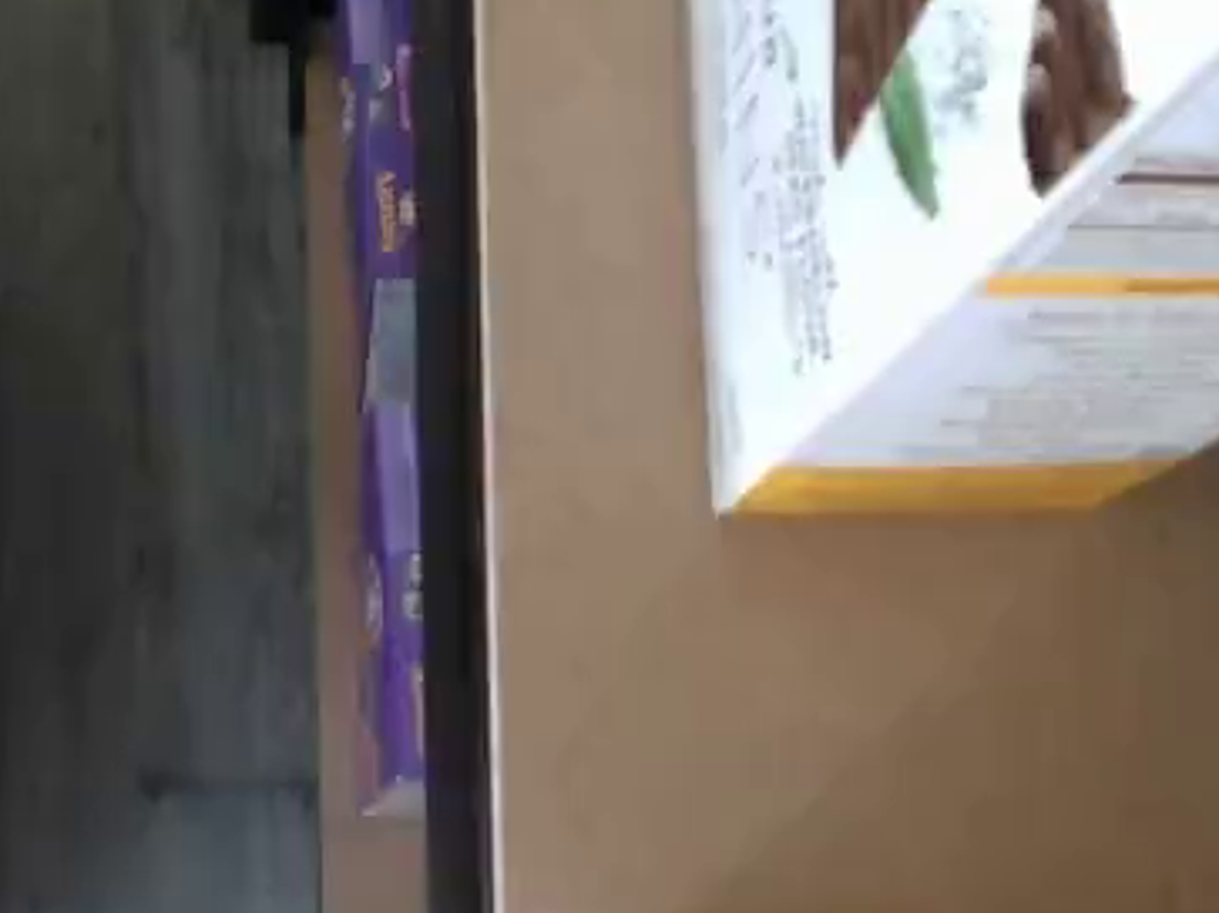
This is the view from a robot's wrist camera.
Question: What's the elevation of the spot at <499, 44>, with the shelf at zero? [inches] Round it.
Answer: 0 inches

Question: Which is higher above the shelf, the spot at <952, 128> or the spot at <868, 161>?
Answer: the spot at <952, 128>

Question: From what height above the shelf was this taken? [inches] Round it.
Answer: 10 inches

